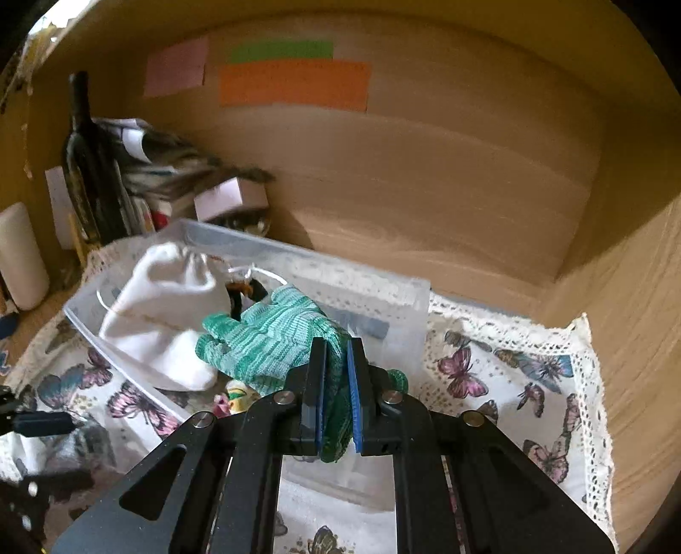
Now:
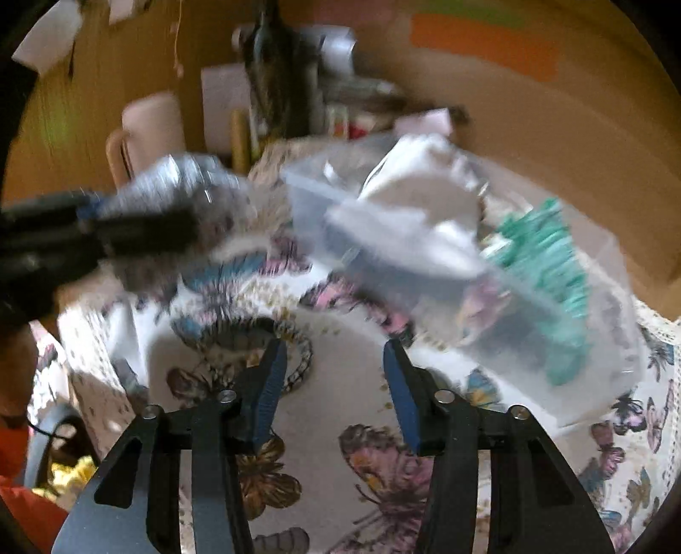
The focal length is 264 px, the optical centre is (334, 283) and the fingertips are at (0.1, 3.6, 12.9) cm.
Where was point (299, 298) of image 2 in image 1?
[104, 407]
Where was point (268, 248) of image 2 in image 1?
[85, 362]
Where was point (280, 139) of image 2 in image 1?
[97, 243]
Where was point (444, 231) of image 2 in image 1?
[181, 343]
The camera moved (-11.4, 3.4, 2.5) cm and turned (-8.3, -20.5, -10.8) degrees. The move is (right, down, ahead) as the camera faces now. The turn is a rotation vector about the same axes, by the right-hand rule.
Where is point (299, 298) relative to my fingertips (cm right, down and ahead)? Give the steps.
Same point in image 1: (104, 407)
Lens distortion: too large to triangulate
Estimated depth ≈ 17.1 cm
Right of the camera = (x − centre x) × depth / focal length = (299 − 334) × 17.1 / 264 = -2.3 cm
Down from the camera = (y − centre y) × depth / focal length = (298 − 283) × 17.1 / 264 = 1.0 cm
Offset = (right, down, depth) − fingertips = (-2.3, 1.0, 17.1) − (0.1, 3.6, 12.9) = (-2.4, -2.6, 4.2) cm
Between the fingers? no
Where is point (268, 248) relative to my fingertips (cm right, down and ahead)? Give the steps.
Same point in image 1: (85, 362)
Lens distortion: too large to triangulate
Estimated depth ≈ 20.4 cm
Right of the camera = (x − centre x) × depth / focal length = (268 − 334) × 20.4 / 264 = -5.1 cm
Down from the camera = (y − centre y) × depth / focal length = (248 − 283) × 20.4 / 264 = -2.7 cm
Offset = (right, down, depth) − fingertips = (-5.1, -2.7, 20.4) − (0.1, 3.6, 12.9) = (-5.2, -6.3, 7.5) cm
Between the fingers? no
